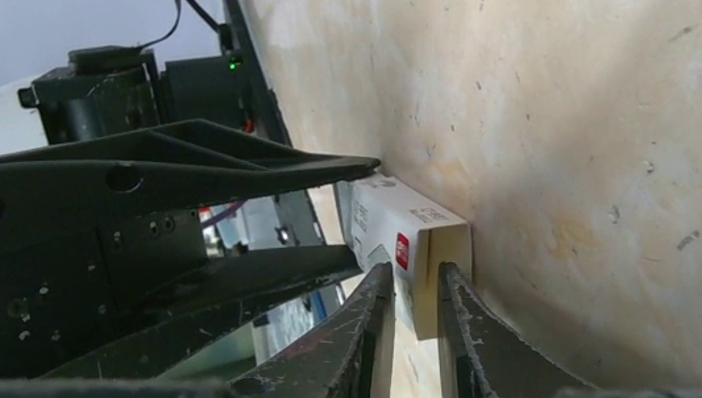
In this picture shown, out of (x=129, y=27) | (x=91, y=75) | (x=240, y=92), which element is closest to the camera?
(x=91, y=75)

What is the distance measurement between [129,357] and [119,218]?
4.2cm

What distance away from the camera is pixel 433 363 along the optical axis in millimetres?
197

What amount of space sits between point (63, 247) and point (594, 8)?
16.3cm

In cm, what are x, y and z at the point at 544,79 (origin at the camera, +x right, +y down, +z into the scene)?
(3.5, -2.2, 10.0)

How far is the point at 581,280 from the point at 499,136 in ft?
0.118

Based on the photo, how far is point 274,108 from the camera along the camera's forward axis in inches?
17.05

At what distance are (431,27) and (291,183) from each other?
7.3 centimetres

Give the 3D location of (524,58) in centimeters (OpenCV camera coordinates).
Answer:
(3.3, -2.7, 10.5)

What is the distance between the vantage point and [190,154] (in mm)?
203

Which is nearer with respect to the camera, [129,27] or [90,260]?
[90,260]

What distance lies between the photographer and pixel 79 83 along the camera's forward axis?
42.3 cm

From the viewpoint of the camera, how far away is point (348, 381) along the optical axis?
77mm

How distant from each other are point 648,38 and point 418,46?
85mm

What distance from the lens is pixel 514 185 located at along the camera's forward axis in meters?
0.118

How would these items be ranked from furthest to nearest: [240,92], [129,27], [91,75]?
[129,27] → [240,92] → [91,75]

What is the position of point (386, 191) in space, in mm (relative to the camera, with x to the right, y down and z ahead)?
(12, -2, 178)

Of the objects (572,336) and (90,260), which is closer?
(572,336)

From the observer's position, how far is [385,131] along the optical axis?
195mm

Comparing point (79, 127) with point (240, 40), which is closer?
point (79, 127)

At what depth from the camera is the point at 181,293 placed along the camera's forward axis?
0.675ft

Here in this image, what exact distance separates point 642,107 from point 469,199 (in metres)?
0.067

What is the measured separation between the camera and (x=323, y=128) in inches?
11.49
